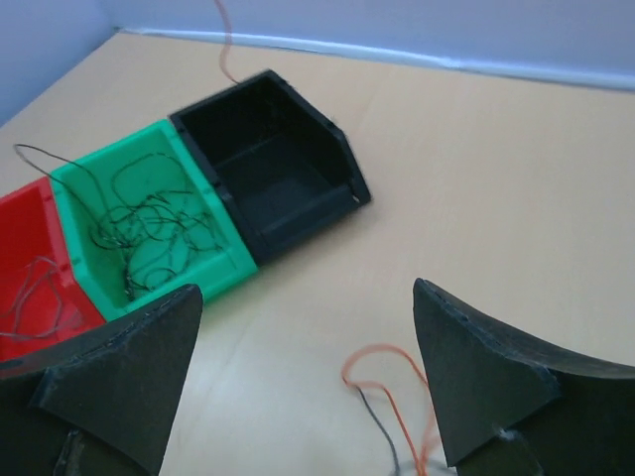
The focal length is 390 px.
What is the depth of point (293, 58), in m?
0.569
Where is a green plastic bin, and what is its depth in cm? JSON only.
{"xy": [149, 228], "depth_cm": 40.5}
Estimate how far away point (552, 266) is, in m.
0.324
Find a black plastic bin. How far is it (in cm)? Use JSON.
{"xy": [279, 163], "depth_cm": 44.0}
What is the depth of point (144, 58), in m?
0.636
